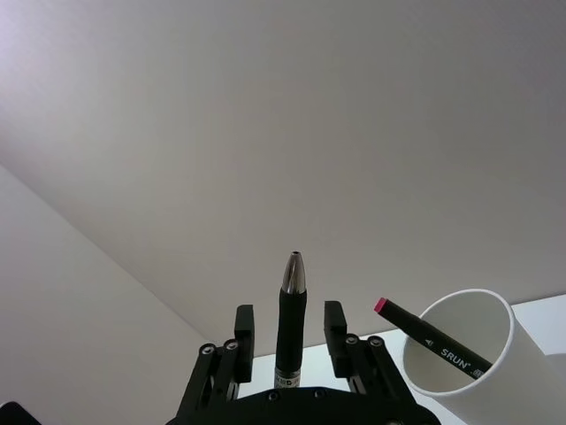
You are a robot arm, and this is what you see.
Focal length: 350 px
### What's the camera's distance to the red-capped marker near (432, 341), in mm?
270 mm

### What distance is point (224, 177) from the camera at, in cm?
46.6 cm

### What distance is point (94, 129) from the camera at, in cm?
52.5 cm

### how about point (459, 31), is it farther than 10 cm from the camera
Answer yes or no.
Yes

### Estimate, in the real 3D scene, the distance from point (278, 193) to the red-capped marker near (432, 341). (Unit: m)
0.243 m

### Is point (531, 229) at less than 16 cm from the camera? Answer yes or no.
No

